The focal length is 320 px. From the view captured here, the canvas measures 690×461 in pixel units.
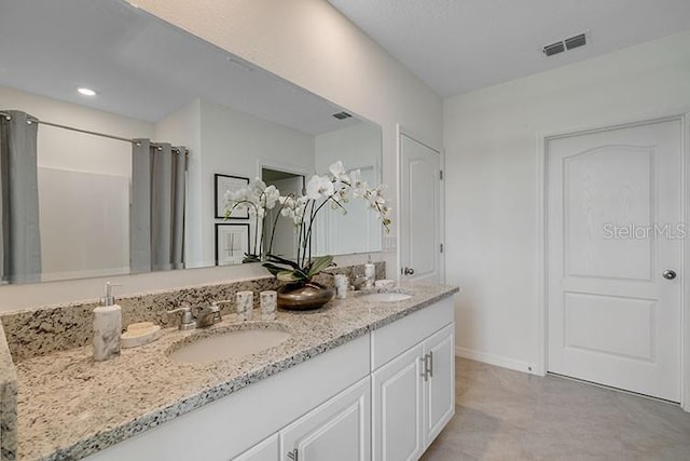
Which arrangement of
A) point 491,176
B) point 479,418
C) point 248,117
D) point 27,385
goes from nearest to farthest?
1. point 27,385
2. point 248,117
3. point 479,418
4. point 491,176

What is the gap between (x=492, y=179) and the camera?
2.89 metres

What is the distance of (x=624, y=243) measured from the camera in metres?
2.38

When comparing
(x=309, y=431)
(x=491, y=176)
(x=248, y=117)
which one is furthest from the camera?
(x=491, y=176)

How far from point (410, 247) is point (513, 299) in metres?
1.07

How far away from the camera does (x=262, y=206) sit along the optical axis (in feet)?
4.90

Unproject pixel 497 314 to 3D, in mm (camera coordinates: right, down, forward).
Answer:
(1381, 761, 2879)

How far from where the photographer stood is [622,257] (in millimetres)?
2396

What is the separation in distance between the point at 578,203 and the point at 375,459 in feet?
8.09

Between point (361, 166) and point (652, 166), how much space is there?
2.11 meters

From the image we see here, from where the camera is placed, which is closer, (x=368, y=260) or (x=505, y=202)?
(x=368, y=260)

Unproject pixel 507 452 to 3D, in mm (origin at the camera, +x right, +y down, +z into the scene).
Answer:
(886, 1213, 1736)

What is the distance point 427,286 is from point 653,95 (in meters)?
2.11

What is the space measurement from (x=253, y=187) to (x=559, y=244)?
250 cm

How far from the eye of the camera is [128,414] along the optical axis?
591mm

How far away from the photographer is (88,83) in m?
1.01

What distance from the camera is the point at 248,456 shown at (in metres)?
0.78

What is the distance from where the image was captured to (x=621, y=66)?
7.68 ft

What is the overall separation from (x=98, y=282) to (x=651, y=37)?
11.3 feet

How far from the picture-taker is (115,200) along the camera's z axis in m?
1.04

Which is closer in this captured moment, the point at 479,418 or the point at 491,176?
the point at 479,418

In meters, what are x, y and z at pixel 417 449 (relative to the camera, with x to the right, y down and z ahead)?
(0.34, 1.04, 1.51)

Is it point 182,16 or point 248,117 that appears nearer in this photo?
point 182,16
